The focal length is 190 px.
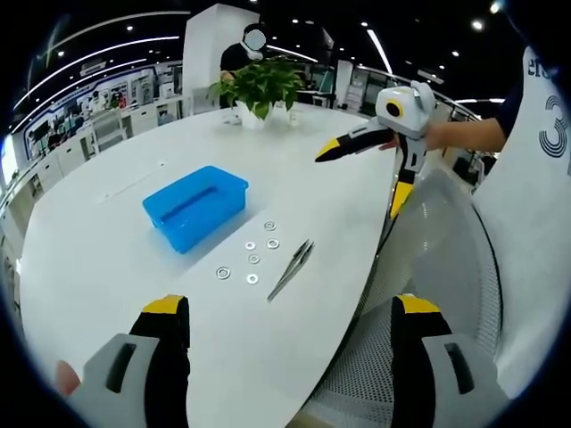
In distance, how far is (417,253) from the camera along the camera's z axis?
261 mm

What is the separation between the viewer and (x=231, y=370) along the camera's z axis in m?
0.143

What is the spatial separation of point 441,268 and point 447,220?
0.280 ft

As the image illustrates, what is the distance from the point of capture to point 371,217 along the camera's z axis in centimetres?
37.1

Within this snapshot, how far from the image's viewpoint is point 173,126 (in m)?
0.797

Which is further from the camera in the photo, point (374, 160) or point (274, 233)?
point (374, 160)

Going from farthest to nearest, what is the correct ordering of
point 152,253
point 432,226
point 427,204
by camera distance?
1. point 427,204
2. point 432,226
3. point 152,253

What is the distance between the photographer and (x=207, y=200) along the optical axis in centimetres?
35.0

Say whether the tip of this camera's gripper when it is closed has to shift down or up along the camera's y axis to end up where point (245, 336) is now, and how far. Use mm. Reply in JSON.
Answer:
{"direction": "down", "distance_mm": 81}

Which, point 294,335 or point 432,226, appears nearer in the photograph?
point 294,335

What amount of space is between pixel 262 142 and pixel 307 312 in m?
0.577

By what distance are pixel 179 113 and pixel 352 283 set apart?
3.814 metres

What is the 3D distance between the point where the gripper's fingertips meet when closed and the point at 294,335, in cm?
10.8

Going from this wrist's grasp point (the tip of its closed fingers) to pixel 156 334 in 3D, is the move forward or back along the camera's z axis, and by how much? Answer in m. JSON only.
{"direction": "back", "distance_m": 0.060}

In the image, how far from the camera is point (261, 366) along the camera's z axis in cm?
15.3

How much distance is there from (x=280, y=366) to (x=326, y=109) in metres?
1.777

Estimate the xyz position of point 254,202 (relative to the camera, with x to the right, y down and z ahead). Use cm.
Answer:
(-6.7, -2.3, 36.6)

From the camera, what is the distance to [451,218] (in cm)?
22.2

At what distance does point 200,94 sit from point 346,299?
292.2 centimetres

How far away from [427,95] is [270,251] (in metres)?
0.323

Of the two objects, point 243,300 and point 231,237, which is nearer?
point 243,300

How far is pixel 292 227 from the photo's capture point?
12.76 inches

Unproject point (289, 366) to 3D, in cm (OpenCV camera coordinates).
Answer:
(0.1, 16.6, 15.6)

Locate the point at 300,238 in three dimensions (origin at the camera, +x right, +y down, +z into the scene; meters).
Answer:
(0.019, 0.040, 0.306)

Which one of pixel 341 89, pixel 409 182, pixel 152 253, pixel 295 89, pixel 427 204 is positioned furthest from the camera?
pixel 341 89

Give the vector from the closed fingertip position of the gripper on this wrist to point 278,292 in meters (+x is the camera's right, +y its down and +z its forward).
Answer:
(-0.016, 0.042, 0.114)

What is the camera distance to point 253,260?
0.863ft
